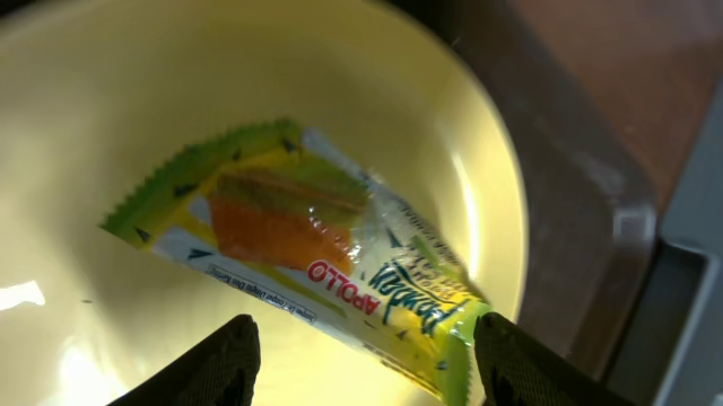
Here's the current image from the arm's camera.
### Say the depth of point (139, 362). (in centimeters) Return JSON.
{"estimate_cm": 10.4}

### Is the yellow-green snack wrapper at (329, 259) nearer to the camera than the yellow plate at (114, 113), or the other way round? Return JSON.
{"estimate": "yellow plate"}

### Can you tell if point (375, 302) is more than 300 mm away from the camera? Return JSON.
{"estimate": false}

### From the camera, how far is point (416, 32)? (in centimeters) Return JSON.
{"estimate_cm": 10.5}

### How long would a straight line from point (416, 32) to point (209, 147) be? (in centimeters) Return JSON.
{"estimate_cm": 6.6}

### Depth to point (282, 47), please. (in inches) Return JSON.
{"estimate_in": 3.8}

